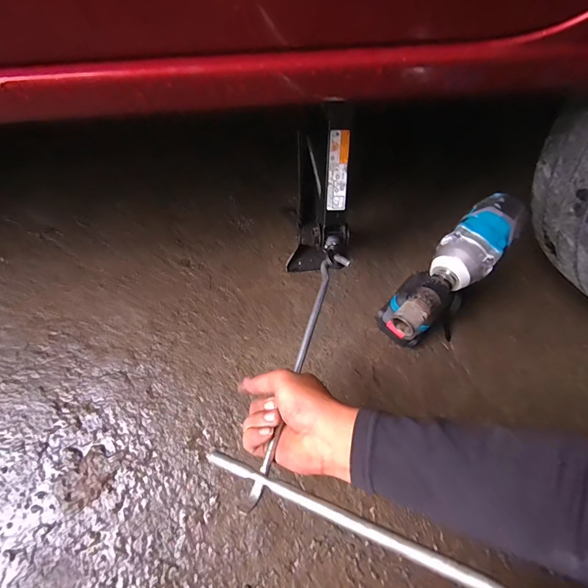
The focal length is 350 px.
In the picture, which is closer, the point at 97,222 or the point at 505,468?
the point at 505,468

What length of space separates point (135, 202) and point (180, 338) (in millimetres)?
290

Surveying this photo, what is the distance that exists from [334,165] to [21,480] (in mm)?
571

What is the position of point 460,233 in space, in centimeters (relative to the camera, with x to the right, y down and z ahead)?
(18.2, -6.7, 38.5)

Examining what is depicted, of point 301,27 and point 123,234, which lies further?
point 123,234

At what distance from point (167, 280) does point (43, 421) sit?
26.5cm

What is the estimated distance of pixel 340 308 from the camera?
0.586 meters

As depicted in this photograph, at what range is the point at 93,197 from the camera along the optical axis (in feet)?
2.184

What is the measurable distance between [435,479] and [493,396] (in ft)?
1.141

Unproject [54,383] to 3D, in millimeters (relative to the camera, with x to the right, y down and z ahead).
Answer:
(-352, 131, 515)

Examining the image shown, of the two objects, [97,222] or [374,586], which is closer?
[374,586]

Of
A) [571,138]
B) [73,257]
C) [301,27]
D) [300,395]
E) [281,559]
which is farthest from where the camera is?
[73,257]

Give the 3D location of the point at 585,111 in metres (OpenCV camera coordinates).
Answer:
(0.318, -0.199, 0.383)

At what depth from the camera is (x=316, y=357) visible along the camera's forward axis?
0.551 m

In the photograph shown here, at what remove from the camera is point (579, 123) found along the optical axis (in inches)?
15.39

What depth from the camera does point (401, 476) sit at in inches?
10.66

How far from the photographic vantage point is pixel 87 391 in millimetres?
514

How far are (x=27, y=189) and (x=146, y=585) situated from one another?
682 millimetres

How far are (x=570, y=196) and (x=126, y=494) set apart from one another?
26.65 inches

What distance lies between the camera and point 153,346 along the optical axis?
21.53 inches

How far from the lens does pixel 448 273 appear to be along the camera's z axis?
1.240ft

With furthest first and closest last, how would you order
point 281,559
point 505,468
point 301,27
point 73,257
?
point 73,257
point 301,27
point 281,559
point 505,468

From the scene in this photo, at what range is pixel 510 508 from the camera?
23.9 cm
